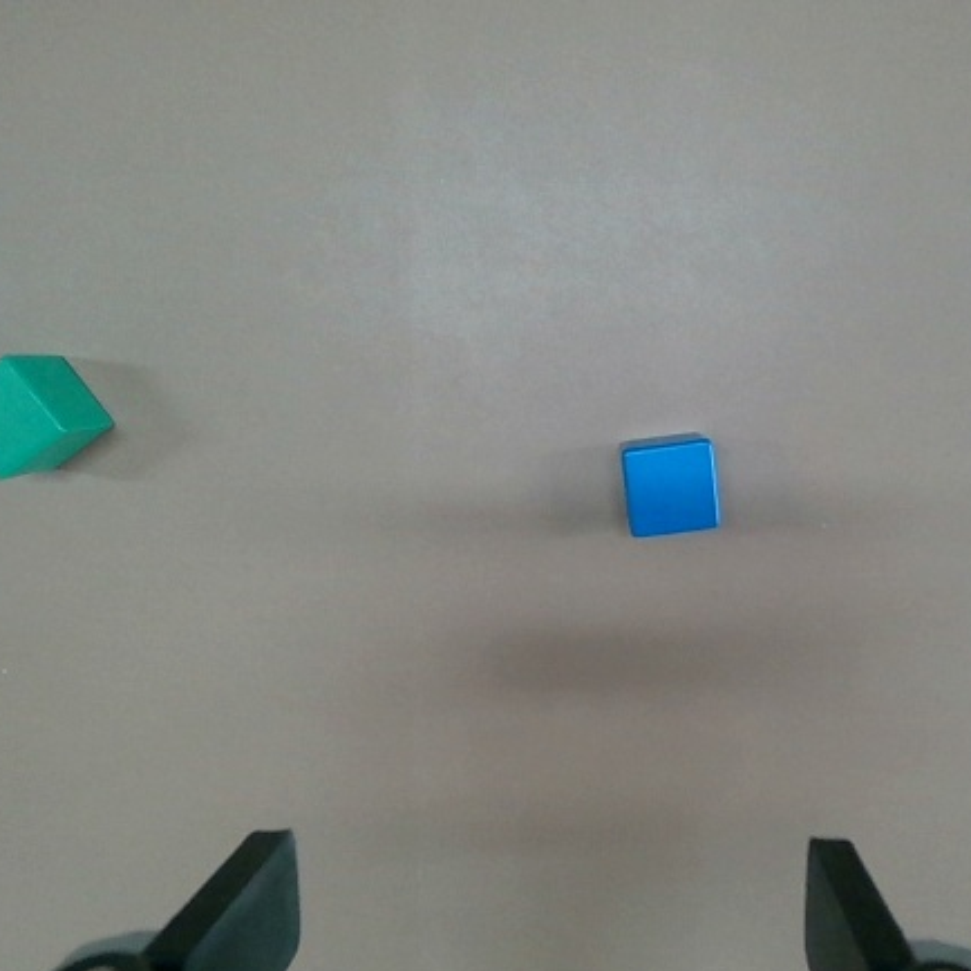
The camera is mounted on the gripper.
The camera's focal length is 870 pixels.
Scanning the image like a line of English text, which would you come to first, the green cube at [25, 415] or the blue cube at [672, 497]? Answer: the green cube
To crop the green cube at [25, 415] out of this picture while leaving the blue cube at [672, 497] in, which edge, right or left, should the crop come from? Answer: left
